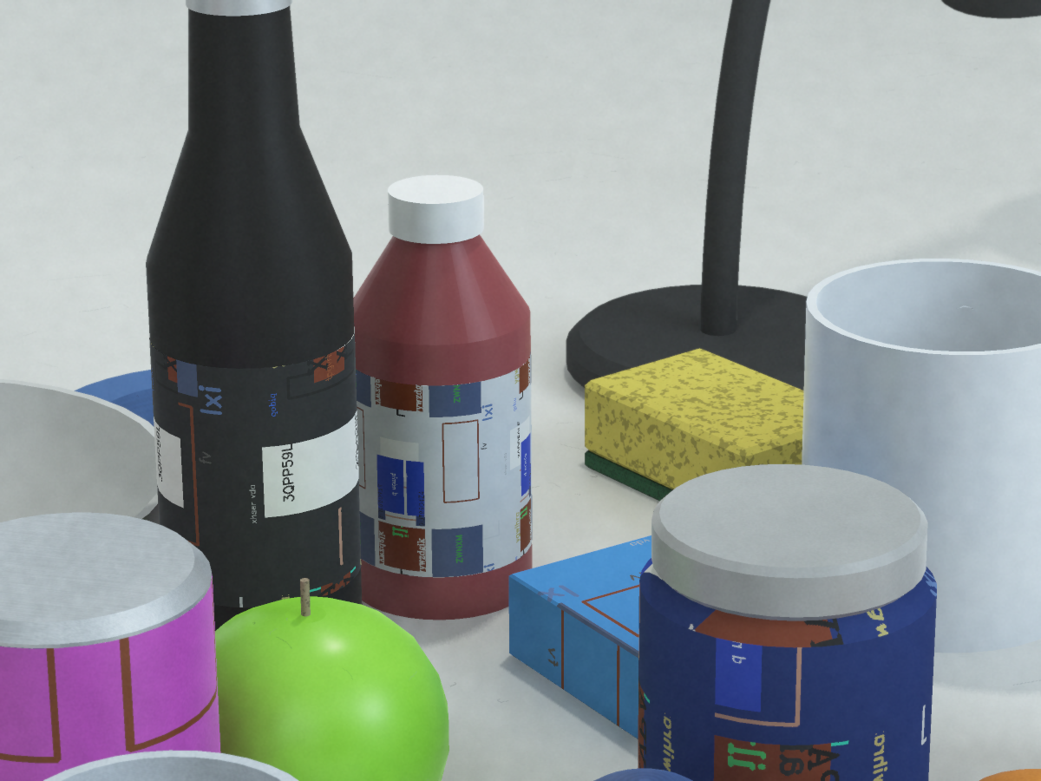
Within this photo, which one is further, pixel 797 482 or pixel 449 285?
pixel 449 285

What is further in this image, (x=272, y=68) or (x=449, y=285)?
(x=449, y=285)

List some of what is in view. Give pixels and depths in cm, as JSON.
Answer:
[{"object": "mug", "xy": [940, 423], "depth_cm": 95.1}]

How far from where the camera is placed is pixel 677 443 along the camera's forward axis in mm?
1074

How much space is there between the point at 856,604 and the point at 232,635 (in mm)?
168

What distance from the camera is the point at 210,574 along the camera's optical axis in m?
0.781

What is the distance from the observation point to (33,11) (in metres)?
1.742

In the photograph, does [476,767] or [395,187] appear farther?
[395,187]

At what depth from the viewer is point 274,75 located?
2.886 ft

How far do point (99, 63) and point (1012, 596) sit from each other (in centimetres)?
79.7

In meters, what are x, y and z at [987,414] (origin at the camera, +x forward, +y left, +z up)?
(0.949, -0.142, -0.007)

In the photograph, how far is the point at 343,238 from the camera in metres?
0.908

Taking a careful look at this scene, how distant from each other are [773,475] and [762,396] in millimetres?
242

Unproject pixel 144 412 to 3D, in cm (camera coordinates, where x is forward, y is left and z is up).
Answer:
(113.2, 13.6, -0.8)

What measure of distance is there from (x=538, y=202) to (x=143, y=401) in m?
0.328

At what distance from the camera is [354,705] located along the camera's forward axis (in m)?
0.821

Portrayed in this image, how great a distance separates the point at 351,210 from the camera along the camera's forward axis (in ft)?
4.600

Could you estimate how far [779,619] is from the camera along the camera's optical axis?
80.2 cm
